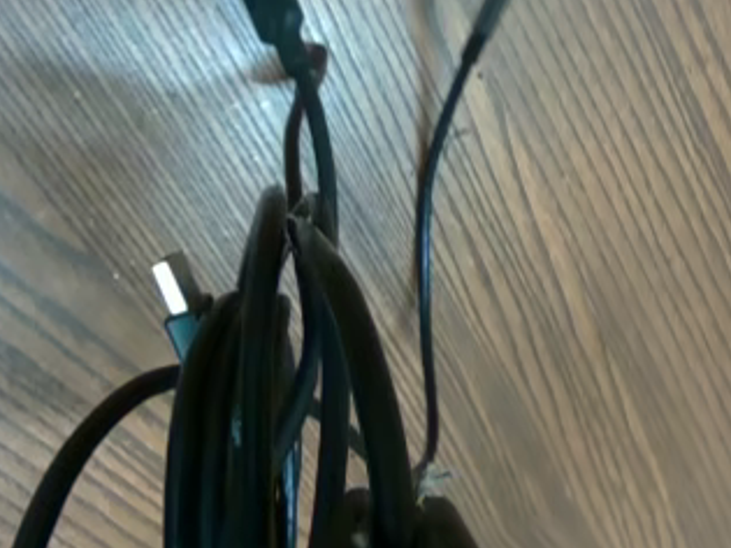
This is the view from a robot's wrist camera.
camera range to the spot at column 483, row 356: 34.4 cm.
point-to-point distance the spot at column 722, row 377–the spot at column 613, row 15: 21.6 cm.
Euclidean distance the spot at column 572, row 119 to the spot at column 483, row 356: 11.2 cm.
